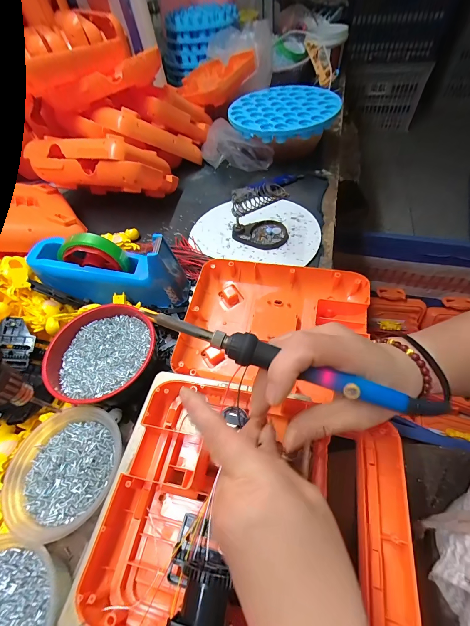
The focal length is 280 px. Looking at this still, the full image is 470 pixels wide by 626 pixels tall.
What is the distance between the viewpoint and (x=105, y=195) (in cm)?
61.4

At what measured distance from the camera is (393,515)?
221mm

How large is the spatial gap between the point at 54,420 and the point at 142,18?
0.817 m

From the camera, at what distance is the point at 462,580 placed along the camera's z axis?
191 mm

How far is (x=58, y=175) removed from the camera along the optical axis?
490 mm

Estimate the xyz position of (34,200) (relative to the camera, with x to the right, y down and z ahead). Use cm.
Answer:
(-35.0, -19.7, 49.0)

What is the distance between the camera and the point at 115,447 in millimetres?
279

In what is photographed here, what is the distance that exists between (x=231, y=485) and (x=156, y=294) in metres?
0.307

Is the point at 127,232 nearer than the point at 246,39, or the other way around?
the point at 127,232

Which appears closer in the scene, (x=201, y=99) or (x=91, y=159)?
(x=91, y=159)

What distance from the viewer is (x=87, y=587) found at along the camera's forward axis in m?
0.202

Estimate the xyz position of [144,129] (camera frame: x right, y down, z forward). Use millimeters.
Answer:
(-172, -349, 536)

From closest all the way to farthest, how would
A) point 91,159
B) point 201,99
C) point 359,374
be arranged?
point 359,374 → point 91,159 → point 201,99

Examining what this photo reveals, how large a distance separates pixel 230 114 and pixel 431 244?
729mm

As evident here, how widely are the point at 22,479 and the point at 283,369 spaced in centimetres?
28.9

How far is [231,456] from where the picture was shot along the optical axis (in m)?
0.160

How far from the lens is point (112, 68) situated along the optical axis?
1.671 feet

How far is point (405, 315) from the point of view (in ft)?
3.398

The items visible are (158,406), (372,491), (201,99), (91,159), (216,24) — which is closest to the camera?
(372,491)

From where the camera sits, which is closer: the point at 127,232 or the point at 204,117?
the point at 127,232

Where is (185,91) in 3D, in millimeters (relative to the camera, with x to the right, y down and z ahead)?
(-122, -547, 693)

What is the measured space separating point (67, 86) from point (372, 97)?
2.221 m

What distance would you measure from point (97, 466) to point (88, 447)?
20 mm
